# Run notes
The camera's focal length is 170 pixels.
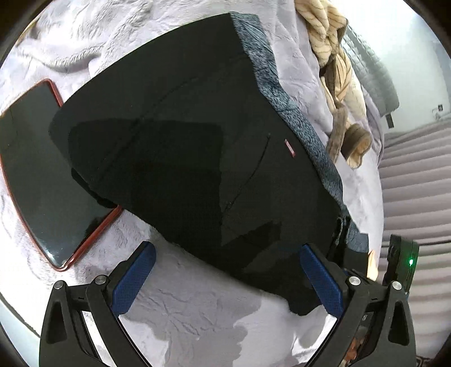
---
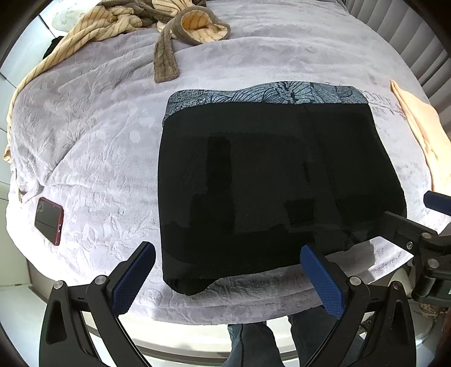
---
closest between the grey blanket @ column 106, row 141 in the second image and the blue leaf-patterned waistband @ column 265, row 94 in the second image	the blue leaf-patterned waistband
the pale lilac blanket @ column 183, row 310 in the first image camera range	11cm
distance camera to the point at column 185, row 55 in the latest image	24cm
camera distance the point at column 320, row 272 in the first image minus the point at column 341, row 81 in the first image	-25cm
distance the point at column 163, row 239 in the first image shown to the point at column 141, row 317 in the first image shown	7cm
